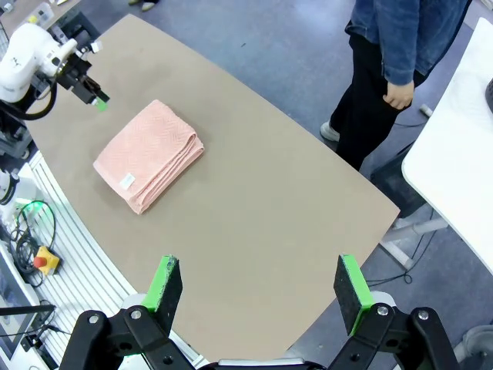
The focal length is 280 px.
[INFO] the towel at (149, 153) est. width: 24.5 cm
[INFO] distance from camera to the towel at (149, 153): 66.8 cm
